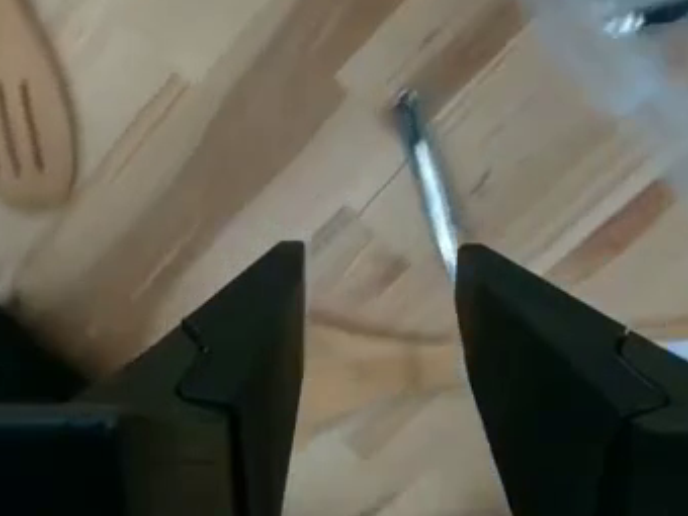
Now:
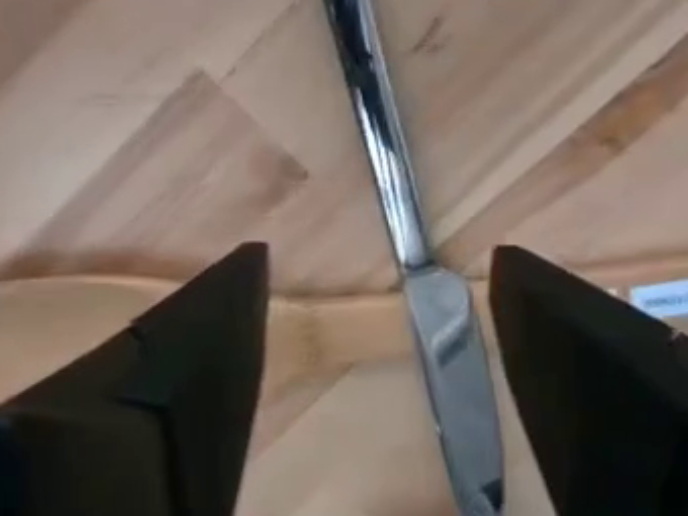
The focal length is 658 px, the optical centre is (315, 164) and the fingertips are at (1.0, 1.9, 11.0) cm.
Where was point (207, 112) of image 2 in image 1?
[350, 228]
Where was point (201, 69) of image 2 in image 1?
[348, 204]
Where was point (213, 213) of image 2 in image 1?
[352, 286]
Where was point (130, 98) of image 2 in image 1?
[307, 219]
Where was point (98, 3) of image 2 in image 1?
[290, 168]
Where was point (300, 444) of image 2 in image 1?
[406, 444]
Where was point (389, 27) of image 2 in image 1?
[456, 179]
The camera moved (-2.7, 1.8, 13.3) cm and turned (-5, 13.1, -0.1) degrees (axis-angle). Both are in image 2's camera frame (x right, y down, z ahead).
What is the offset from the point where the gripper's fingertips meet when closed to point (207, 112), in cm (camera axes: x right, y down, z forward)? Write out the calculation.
Match in image 1: (350, 228)
Lens distortion: small
With the camera's turn undone = (350, 228) rotated by (5, -13.1, 0.1) degrees = (198, 171)
Shift in y = 171 - 112 = 59 px
Pixels from centre = 171 - 164 = 7 px
Depth = (focal length * move down - pixels from centre * move ahead) / shift = (658 * 1.8 - 7 * 13.3) / 59 = (1184.4 - 93.1) / 59 = 1091.3 / 59 = 18.5 cm
Right of the camera = (x - centre x) * depth / focal length = (207 - 315) * 18.5 / 658 = -3.0 cm
Down from the camera = (y - centre y) * depth / focal length = (112 - 164) * 18.5 / 658 = -1.5 cm
Offset = (right, down, depth) - fingertips = (-3.0, -1.5, 18.5) - (1.0, 1.9, 11.0) = (-4.0, -3.4, 7.5) cm
If I closed now, would that point be between the fingertips? no
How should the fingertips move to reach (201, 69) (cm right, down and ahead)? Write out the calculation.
Match in image 1: (348, 204)
Lens distortion: small
With the camera's turn undone = (348, 204) rotated by (5, -13.1, 0.1) degrees = (196, 146)
Shift in y = 146 - 69 = 77 px
Pixels from centre = 146 - 164 = -18 px
Depth = (focal length * move down - pixels from centre * move ahead) / shift = (658 * 1.8 - (-18) * 13.3) / 77 = (1184.4 - (-239.4)) / 77 = 1423.8 / 77 = 18.5 cm
Right of the camera = (x - centre x) * depth / focal length = (201 - 315) * 18.5 / 658 = -3.2 cm
Down from the camera = (y - centre y) * depth / focal length = (69 - 164) * 18.5 / 658 = -2.7 cm
Offset = (right, down, depth) - fingertips = (-3.2, -2.7, 18.5) - (1.0, 1.9, 11.0) = (-4.2, -4.6, 7.5) cm
If I closed now, would that point be between the fingertips? no
